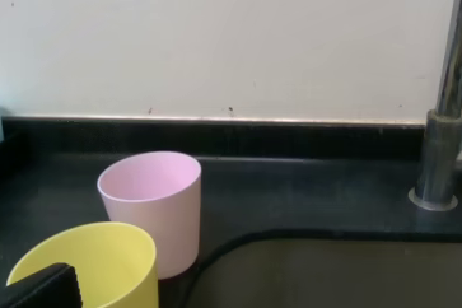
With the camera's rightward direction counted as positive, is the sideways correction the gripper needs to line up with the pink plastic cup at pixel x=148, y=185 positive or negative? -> negative
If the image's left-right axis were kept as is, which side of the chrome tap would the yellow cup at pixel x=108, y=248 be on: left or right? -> left
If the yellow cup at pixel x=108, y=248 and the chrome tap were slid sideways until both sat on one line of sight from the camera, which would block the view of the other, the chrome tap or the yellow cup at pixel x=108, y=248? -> the yellow cup
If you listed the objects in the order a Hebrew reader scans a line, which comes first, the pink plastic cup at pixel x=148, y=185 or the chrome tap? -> the chrome tap
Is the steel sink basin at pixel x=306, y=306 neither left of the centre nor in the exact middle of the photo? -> yes
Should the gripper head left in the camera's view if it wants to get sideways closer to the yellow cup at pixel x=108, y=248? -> yes
